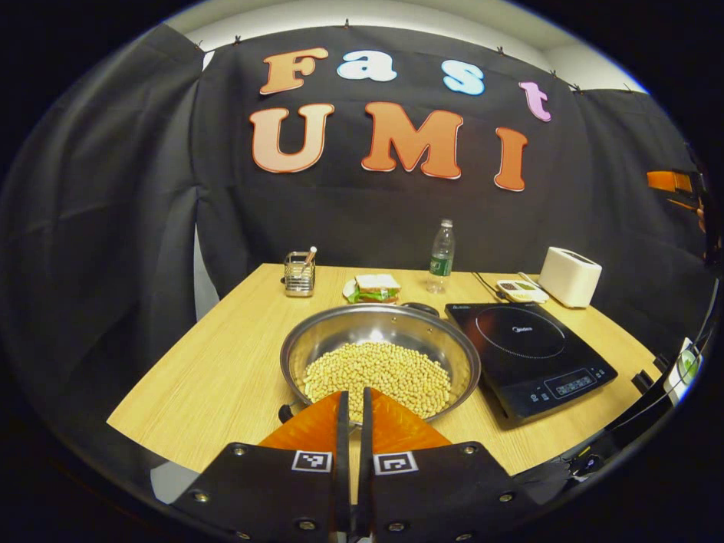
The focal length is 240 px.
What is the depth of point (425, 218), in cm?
81.7
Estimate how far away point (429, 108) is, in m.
0.631
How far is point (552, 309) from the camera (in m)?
0.529
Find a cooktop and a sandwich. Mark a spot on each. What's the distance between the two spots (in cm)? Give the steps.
Cooktop: at (545, 367), depth ≈ 26.7 cm
Sandwich: at (374, 288), depth ≈ 58.1 cm
Offset across the image ≈ 28.1 cm
Depth offset = 58.1 - 26.7 = 31.4 cm
Total distance = √(offset across the image² + depth offset²) = √(28.1² + 31.4²) = 42.1 cm
